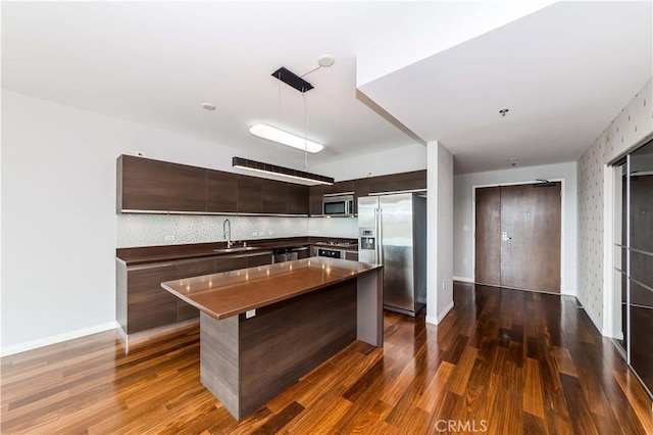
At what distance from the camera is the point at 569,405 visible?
1.93 meters

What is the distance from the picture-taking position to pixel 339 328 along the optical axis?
107 inches

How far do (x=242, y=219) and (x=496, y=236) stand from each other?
5241 millimetres

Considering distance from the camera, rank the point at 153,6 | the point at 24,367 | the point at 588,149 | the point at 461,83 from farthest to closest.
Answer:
the point at 588,149 → the point at 24,367 → the point at 461,83 → the point at 153,6

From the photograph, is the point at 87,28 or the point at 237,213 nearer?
the point at 87,28

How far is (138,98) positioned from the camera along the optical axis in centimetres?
284

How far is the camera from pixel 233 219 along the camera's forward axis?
4656 mm

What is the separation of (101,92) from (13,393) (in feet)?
9.19

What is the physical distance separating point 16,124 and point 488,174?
741cm

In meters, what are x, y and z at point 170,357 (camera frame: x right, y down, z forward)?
(-1.57, 1.42, 2.62)

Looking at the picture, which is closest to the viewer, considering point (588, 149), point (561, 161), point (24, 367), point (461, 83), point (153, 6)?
point (153, 6)

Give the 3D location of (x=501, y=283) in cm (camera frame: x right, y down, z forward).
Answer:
(368, 138, 546)

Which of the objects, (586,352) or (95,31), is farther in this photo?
(586,352)

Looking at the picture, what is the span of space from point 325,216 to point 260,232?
1.42 metres

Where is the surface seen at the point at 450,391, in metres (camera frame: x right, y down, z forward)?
(1.00, 1.41, 2.10)

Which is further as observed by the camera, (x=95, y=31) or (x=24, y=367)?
(x=24, y=367)

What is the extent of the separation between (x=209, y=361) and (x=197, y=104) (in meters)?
2.68

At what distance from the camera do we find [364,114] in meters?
3.26

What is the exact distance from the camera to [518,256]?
17.3ft

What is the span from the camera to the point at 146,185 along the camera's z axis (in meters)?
3.33

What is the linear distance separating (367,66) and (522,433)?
2738mm

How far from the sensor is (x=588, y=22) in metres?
1.40

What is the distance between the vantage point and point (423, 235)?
4.08 metres
